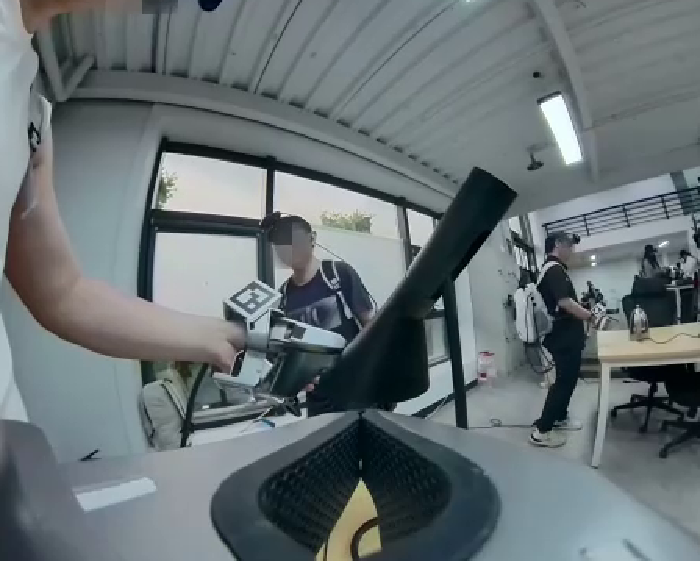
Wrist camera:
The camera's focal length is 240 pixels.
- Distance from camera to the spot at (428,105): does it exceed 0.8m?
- Yes.
